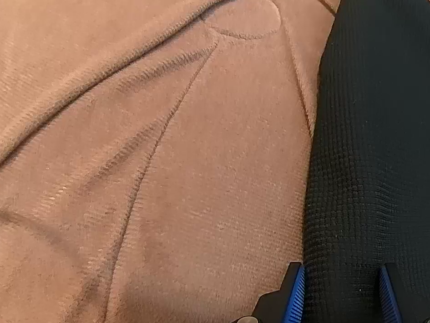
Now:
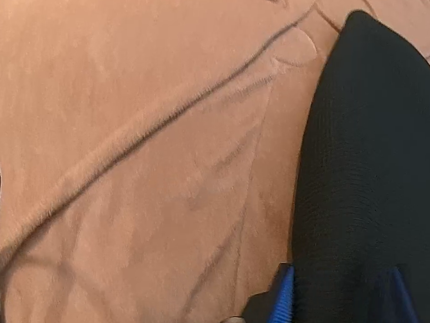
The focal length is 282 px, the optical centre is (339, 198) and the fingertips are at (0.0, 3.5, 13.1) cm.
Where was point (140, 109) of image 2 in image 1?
[34, 99]
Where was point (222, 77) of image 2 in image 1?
[125, 56]
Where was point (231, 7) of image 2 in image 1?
out of view
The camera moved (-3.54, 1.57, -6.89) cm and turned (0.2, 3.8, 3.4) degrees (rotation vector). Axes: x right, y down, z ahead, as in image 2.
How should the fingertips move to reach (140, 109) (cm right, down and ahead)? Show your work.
Match in image 1: (34, 99)
Lens distortion: too large to triangulate
Depth by eye ≈ 11.6 cm
Right of the camera ≈ -10.5 cm
Down from the camera ≈ -4.7 cm
From the fingertips = (right, down, depth) - fingertips = (-10.5, -4.7, 11.6) - (0.0, 3.5, 13.1) = (-10.5, -8.2, -1.5) cm
Between the fingers? no
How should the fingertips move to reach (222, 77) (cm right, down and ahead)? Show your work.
Match in image 1: (125, 56)
Lens distortion: too large to triangulate
Depth by eye ≈ 15.4 cm
Right of the camera ≈ -7.3 cm
Down from the camera ≈ -7.6 cm
From the fingertips = (right, down, depth) - fingertips = (-7.3, -7.6, 15.4) - (0.0, 3.5, 13.1) = (-7.3, -11.1, 2.3) cm
Between the fingers? no
